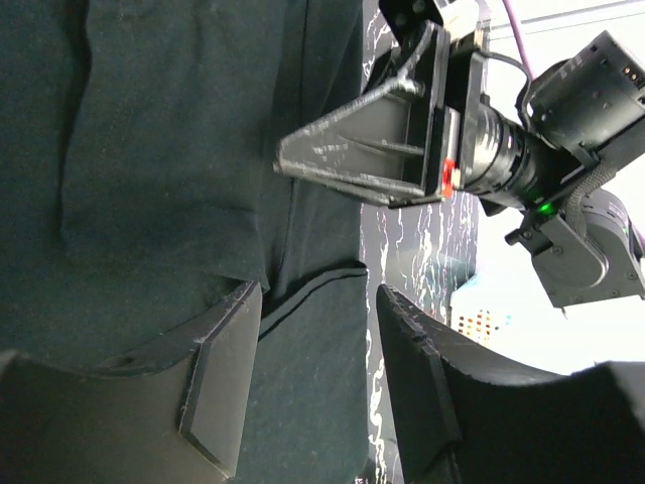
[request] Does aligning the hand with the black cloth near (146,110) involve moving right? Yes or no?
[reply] No.
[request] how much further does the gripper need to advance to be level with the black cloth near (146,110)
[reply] Around 8.0 cm to go.
